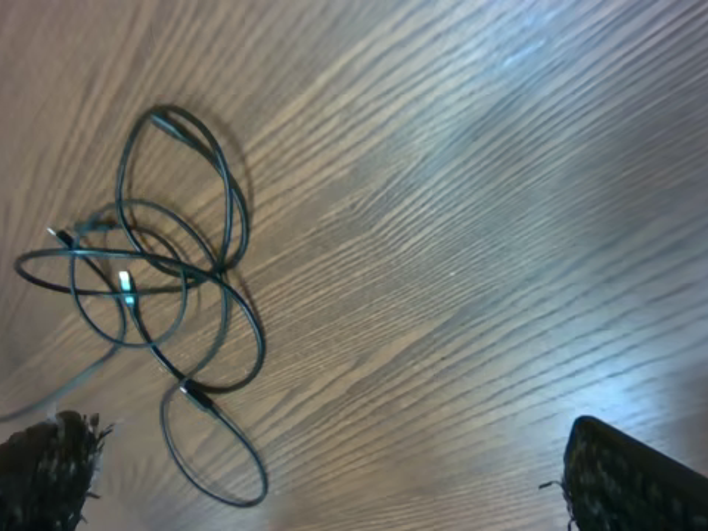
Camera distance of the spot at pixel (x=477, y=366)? 310 mm
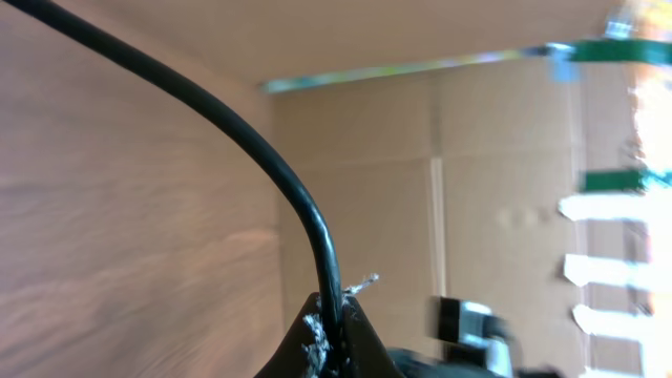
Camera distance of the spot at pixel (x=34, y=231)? 388 mm
